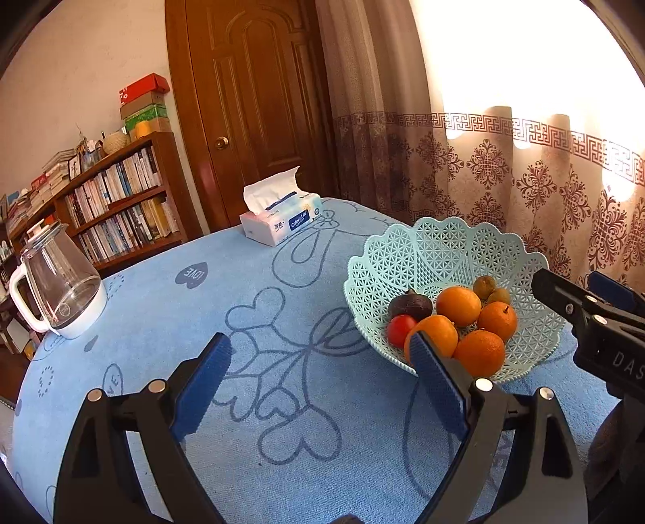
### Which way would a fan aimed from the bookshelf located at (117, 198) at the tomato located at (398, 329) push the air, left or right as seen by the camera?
right

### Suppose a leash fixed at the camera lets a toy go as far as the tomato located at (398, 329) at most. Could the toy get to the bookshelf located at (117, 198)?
no

